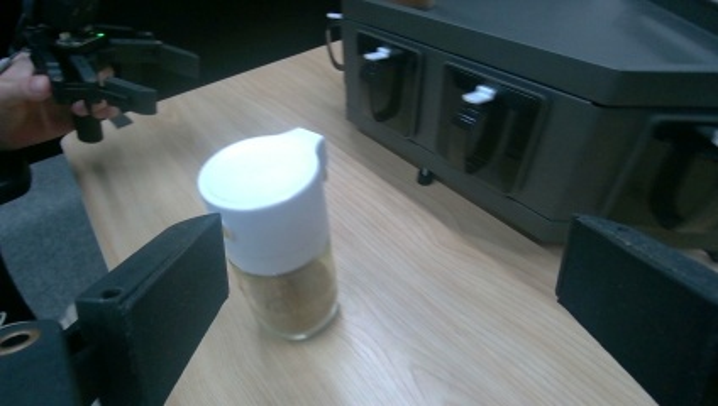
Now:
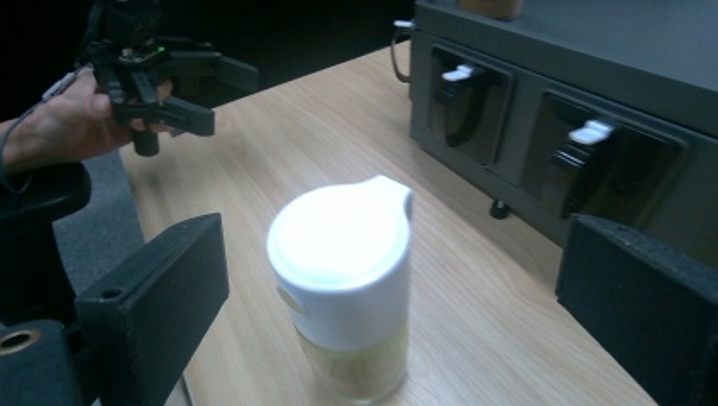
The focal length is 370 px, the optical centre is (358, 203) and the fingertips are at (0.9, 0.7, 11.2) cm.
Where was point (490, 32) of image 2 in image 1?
[402, 17]
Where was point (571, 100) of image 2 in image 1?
[465, 70]
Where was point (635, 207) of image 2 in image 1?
[519, 161]
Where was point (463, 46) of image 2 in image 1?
[382, 30]
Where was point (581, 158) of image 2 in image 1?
[473, 116]
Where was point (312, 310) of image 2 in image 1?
[238, 232]
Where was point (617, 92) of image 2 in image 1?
[498, 60]
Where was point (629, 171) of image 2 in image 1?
[520, 133]
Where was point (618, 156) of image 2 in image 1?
[509, 119]
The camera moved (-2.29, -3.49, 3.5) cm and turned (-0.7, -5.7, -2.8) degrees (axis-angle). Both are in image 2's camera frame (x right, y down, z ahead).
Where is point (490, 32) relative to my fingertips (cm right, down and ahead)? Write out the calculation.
Match in image 1: (402, 17)
Lens distortion: small
With the camera's turn undone = (402, 17) rotated by (0.7, 5.7, 2.8) degrees = (450, 11)
Shift in x = 450 - 490 = -40 px
Pixels from centre = 450 - 358 = 92 px
Depth = (focal length * move right - pixels from centre * move ahead) / shift = (370 * (-2.29) - 92 * 3.5) / (-40) = (-847.3 - 322) / (-40) = -1169.3 / (-40) = 29.2 cm
Right of the camera = (x - centre x) * depth / focal length = (490 - 358) * 29.2 / 370 = 10.4 cm
Down from the camera = (y - centre y) * depth / focal length = (32 - 203) * 29.2 / 370 = -13.5 cm
Offset = (right, down, depth) - fingertips = (10.4, -13.5, 29.2) - (0.9, 0.7, 11.2) = (9.5, -14.2, 18.0) cm
Between the fingers? no
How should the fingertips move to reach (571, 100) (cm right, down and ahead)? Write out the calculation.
Match in image 1: (465, 70)
Lens distortion: small
With the camera's turn undone = (465, 70) rotated by (0.7, 5.7, 2.8) degrees = (514, 67)
Shift in x = 514 - 571 = -57 px
Pixels from centre = 514 - 358 = 156 px
Depth = (focal length * move right - pixels from centre * move ahead) / shift = (370 * (-2.29) - 156 * 3.5) / (-57) = (-847.3 - 546) / (-57) = -1393.3 / (-57) = 24.4 cm
Right of the camera ~ 14.2 cm
Down from the camera ~ -6.9 cm
Offset = (right, down, depth) - fingertips = (14.2, -6.9, 24.4) - (0.9, 0.7, 11.2) = (13.3, -7.6, 13.2) cm
Between the fingers? no
